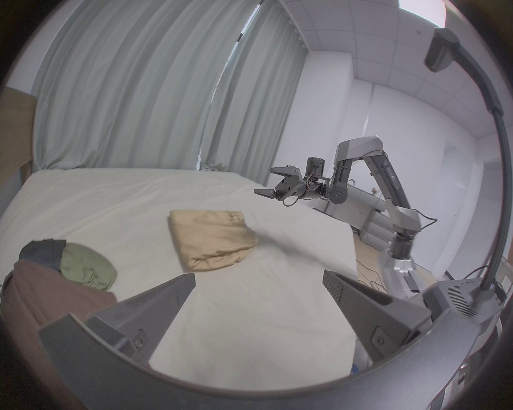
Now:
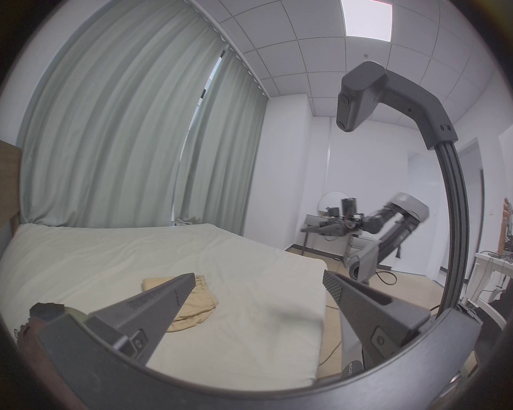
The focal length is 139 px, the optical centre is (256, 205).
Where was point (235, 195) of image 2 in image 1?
[264, 147]
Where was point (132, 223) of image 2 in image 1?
[156, 164]
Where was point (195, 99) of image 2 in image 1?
[231, 40]
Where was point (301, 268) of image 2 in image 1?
[330, 226]
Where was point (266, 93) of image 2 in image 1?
[306, 46]
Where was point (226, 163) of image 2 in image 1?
[259, 112]
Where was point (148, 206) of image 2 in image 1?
[174, 146]
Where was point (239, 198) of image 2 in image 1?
[267, 151]
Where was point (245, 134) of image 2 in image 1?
[281, 85]
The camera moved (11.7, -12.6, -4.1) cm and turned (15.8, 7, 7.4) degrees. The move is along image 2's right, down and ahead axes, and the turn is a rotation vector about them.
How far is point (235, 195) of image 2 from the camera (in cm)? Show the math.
In image 1: (264, 147)
Lens distortion: small
With the camera's turn undone = (264, 147) rotated by (-15.8, -7, -7.4) degrees = (242, 189)
Disparity in x = 242 - 235 = 7 px, too small to triangulate
Depth by eye: about 210.7 cm
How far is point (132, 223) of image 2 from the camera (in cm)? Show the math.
In image 1: (156, 164)
Lens distortion: too large to triangulate
Depth by eye: about 97.5 cm
